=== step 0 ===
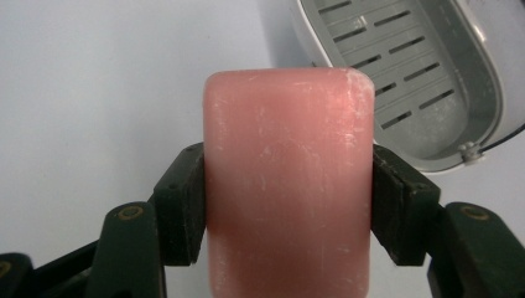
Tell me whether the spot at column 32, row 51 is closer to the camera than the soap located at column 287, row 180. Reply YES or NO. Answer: NO
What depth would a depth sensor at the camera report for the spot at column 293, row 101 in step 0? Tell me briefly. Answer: It's 2.7 inches away.
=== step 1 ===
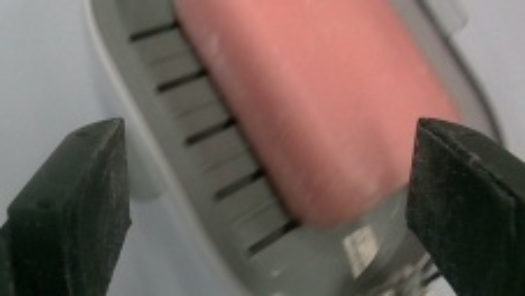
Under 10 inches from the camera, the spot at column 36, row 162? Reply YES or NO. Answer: YES
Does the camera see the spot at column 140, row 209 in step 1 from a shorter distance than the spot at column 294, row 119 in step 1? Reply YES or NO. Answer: NO
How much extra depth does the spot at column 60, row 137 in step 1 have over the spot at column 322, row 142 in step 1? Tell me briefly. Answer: 1.7 inches behind.
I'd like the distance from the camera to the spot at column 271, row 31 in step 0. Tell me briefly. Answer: The depth is 7.0 inches.
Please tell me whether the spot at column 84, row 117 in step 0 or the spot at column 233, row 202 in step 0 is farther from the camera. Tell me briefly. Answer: The spot at column 84, row 117 in step 0 lies farther out.
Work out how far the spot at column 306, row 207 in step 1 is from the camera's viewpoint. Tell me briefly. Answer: Depth: 5.5 inches.
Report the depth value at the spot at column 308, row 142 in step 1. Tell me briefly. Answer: The depth is 5.3 inches.
